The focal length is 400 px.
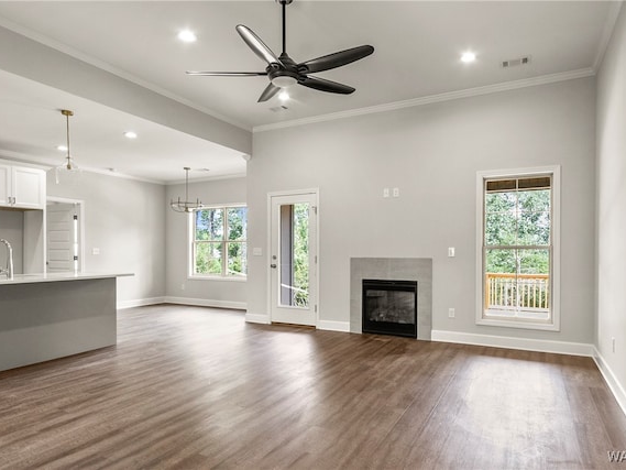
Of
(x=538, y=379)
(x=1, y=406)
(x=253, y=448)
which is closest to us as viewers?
(x=253, y=448)

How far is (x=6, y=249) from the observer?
268 inches

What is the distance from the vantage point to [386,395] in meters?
3.31

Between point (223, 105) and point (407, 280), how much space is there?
137 inches

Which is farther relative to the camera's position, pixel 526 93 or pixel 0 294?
pixel 526 93

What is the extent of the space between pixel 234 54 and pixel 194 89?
1.13 m

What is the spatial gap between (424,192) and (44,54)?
4468 mm

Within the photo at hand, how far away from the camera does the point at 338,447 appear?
2.45m

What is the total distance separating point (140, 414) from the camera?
293cm

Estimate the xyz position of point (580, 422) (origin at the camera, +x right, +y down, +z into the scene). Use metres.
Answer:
(1.86, 1.30, 2.85)

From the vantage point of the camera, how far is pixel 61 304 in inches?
180

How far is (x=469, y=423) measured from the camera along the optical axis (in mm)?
2800

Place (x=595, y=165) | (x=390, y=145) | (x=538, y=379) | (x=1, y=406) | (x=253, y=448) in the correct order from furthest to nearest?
1. (x=390, y=145)
2. (x=595, y=165)
3. (x=538, y=379)
4. (x=1, y=406)
5. (x=253, y=448)

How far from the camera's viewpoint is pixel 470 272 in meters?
5.09

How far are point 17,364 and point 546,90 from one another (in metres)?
6.56

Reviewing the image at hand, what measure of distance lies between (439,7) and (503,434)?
3.27m

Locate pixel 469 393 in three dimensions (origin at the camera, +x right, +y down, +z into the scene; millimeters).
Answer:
(1293, 1313, 3376)

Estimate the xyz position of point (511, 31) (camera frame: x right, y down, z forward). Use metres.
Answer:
(1.83, -1.89, 3.78)

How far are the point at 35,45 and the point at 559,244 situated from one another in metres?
5.78

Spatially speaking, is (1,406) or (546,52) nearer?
(1,406)

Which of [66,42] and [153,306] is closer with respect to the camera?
[66,42]

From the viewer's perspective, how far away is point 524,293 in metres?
6.02

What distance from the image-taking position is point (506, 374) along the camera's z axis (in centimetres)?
388
